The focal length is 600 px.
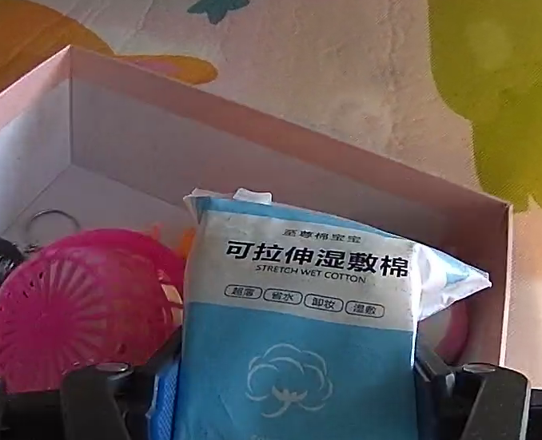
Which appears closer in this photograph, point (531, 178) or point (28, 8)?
point (531, 178)

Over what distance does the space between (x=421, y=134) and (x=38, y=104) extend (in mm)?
212

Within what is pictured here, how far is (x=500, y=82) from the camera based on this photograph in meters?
0.332

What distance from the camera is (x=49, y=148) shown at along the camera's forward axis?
253mm

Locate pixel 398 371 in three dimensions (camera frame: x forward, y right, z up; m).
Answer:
(0.109, 0.024, -0.029)

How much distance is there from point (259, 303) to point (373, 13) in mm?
302

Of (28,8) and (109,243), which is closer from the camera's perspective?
(109,243)

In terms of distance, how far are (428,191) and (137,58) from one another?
232 millimetres

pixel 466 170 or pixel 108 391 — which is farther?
pixel 466 170

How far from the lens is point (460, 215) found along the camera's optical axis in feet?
0.717

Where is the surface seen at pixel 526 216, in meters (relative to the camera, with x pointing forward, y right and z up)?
(0.296, 0.136, 0.001)

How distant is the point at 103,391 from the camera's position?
3.37 inches

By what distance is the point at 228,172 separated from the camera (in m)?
0.245

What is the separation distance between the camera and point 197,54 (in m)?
0.388

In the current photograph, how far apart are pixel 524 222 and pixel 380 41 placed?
0.149 metres

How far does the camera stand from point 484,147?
1.058 feet

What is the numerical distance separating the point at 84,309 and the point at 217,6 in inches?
12.84

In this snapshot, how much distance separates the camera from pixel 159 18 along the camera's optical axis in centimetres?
41.6

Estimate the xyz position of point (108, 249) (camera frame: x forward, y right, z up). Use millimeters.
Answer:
(148, -41, -8)

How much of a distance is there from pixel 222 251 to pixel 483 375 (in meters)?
0.056

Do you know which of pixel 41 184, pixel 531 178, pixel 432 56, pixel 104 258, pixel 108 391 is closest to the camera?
pixel 108 391

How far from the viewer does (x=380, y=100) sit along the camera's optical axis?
1.158 ft

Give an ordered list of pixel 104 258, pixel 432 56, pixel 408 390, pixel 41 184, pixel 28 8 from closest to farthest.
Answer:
pixel 408 390, pixel 104 258, pixel 41 184, pixel 432 56, pixel 28 8
